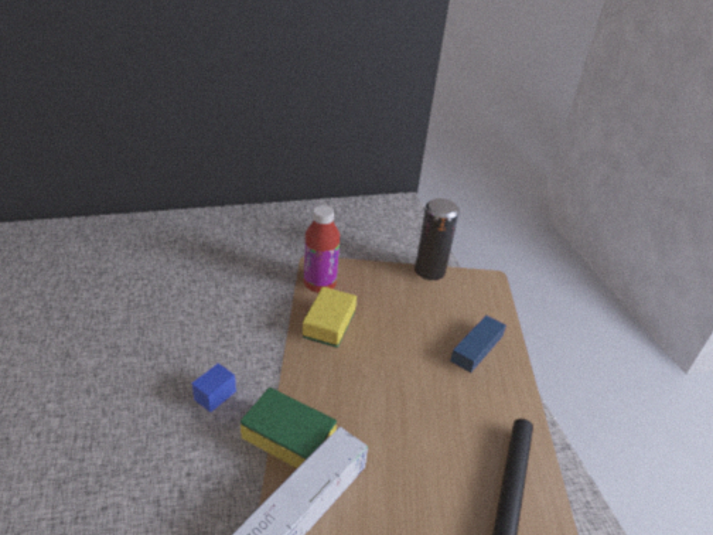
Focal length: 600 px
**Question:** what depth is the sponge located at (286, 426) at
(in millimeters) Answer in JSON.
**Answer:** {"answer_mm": 711}

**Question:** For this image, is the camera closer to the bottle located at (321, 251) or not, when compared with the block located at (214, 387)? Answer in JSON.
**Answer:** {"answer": false}

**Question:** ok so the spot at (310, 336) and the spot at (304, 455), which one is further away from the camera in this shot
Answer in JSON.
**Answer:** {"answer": "spot at (310, 336)"}

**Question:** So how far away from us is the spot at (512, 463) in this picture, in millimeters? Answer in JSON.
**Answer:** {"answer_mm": 712}

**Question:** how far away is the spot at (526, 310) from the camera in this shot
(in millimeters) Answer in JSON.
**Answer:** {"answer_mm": 1945}

